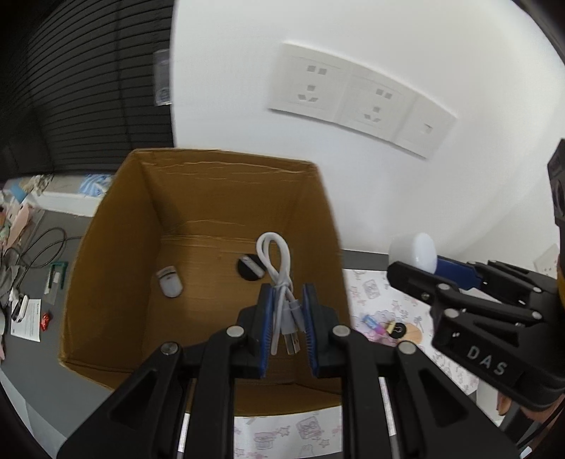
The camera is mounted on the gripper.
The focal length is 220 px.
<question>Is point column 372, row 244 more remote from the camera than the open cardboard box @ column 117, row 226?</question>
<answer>yes</answer>
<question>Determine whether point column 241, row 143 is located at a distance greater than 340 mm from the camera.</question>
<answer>no</answer>
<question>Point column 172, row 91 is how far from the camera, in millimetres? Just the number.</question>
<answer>197</answer>
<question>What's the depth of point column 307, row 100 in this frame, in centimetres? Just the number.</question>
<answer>22</answer>
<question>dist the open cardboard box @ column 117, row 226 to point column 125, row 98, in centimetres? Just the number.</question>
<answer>21</answer>
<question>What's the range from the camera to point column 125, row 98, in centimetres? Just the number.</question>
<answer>22</answer>
